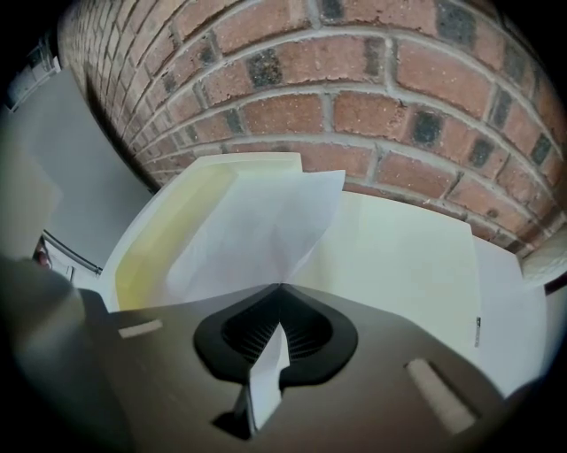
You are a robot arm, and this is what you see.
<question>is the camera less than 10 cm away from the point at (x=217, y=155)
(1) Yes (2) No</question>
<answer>(2) No</answer>
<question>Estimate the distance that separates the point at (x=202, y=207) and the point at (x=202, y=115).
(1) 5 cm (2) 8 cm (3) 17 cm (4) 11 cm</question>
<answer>(3) 17 cm</answer>
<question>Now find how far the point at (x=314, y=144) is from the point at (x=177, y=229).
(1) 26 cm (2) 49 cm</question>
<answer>(1) 26 cm</answer>
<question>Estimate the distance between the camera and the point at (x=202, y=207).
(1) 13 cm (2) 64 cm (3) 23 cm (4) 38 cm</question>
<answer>(3) 23 cm</answer>
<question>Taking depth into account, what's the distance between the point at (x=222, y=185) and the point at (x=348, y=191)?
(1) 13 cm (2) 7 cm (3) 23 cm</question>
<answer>(3) 23 cm</answer>
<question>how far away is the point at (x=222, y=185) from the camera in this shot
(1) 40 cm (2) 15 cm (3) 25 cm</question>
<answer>(3) 25 cm</answer>
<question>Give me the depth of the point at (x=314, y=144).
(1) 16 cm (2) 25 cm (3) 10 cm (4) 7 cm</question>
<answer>(1) 16 cm</answer>
